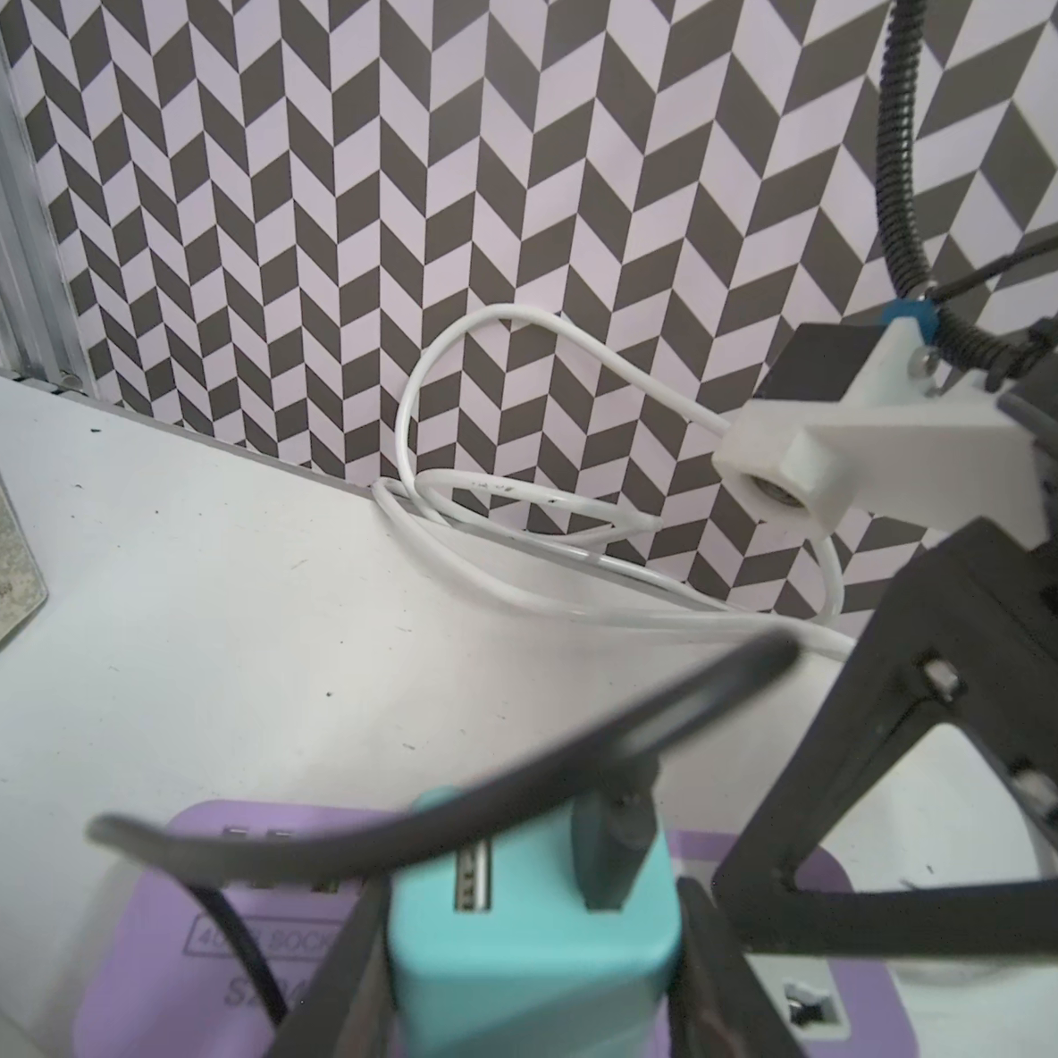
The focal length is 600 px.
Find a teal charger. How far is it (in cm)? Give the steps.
Position in the image: (539, 978)
Endpoints: (388, 930), (680, 930)
Span in pixels = 680 - 388 = 292 px
Physical span ≈ 3.9 cm
Depth = focal length · physical span / span in pixels = 600 · 3.9 / 292 = 8.0 cm
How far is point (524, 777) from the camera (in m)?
0.081
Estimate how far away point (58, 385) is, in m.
0.399
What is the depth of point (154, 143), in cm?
34.3
